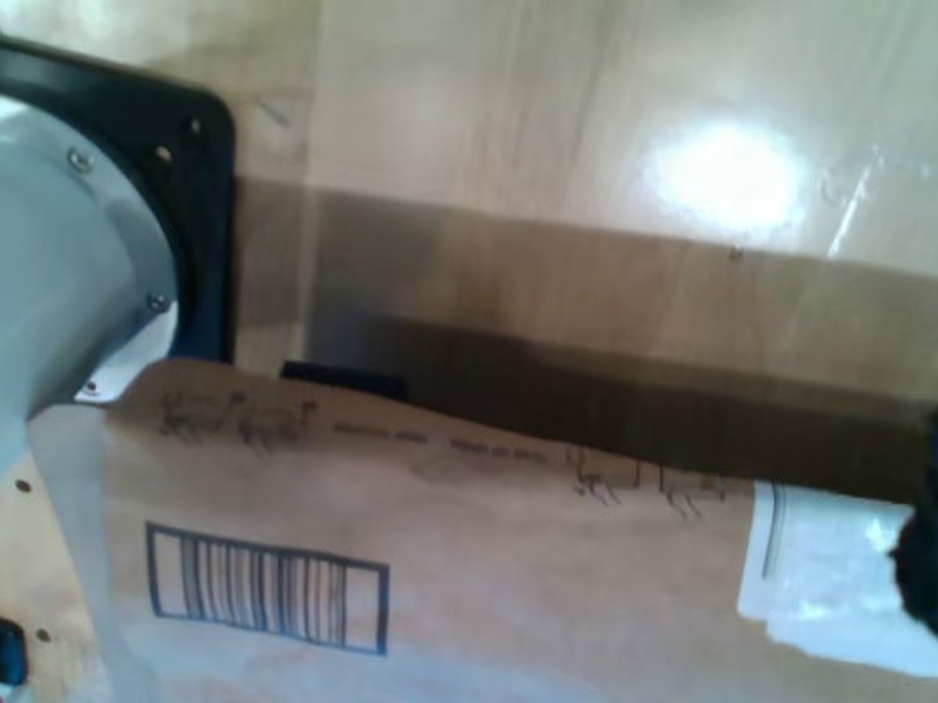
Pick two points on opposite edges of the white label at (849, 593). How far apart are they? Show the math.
True size ≈ 4.6 cm
Endpoints: (838, 661), (865, 499)
Size in the image = √((865 − 838)² + (661 − 499)²) = 164 px
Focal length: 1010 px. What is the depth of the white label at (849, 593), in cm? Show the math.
Distance = focal length × true size / size in the image = 1010 × 4.6 / 164 = 28.3 cm
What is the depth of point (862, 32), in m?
0.282
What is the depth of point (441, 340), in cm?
36.8
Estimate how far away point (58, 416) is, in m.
0.305
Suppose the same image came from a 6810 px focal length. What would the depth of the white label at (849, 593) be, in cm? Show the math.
Distance = focal length × true size / size in the image = 6810 × 4.6 / 164 = 191.0 cm
